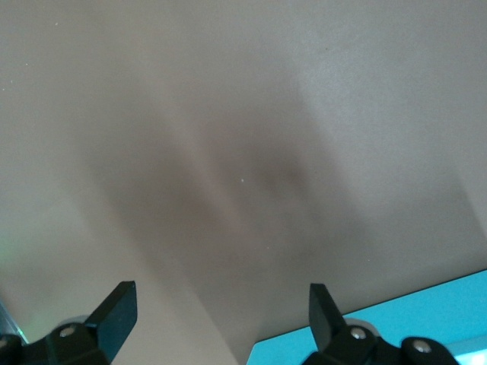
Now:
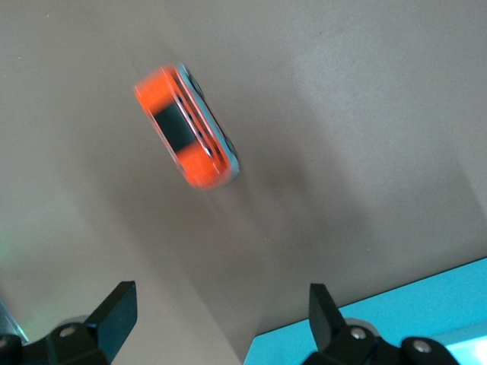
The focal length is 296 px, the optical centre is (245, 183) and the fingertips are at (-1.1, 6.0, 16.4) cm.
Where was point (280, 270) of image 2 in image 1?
[282, 278]
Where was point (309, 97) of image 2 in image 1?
[314, 111]
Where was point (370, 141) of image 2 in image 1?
[373, 155]
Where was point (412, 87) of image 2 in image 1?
[414, 104]
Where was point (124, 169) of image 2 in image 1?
[129, 175]
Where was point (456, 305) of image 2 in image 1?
[458, 316]
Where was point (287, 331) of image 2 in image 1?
[287, 338]
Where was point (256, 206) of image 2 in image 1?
[259, 215]
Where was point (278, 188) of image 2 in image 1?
[282, 198]
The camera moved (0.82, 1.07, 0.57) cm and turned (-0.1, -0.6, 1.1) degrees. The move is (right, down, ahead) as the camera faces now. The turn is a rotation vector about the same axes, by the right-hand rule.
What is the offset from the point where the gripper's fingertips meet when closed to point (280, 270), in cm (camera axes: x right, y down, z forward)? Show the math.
Match in image 1: (282, 278)
Lens distortion: small
Corrected for the turn = (282, 278) rotated by (0.1, 0.6, -1.1) degrees = (287, 277)
Parallax in x = 287 - 280 = 7 px, too small to triangulate
Depth ≈ 35.3 cm
Right of the camera = (x - centre x) · depth / focal length = (280 - 245) · 35.3 / 296 = 4.2 cm
Down from the camera = (y - centre y) · depth / focal length = (270 - 183) · 35.3 / 296 = 10.4 cm
Offset = (right, down, depth) - fingertips = (4.2, 10.4, 35.3) - (-1.1, 6.0, 16.4) = (5.3, 4.4, 18.9) cm
Between the fingers? no
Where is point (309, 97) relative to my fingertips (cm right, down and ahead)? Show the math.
Match in image 1: (314, 111)
Lens distortion: small
Corrected for the turn = (314, 111) rotated by (0.1, 0.6, -1.1) degrees = (316, 109)
Parallax in y = 109 - 97 = 12 px
Pixels from centre = 109 - 183 = -74 px
Depth = (focal length · move down - pixels from centre · move ahead) / parallax = (296 · 1.07 - (-74) · 0.57) / 12 = (316.72 - (-42.18)) / 12 = 358.9 / 12 = 29.9 cm
Right of the camera = (x - centre x) · depth / focal length = (309 - 245) · 29.9 / 296 = 6.5 cm
Down from the camera = (y - centre y) · depth / focal length = (97 - 183) · 29.9 / 296 = -8.7 cm
Offset = (right, down, depth) - fingertips = (6.5, -8.7, 29.9) - (-1.1, 6.0, 16.4) = (7.6, -14.7, 13.5) cm
Between the fingers? no
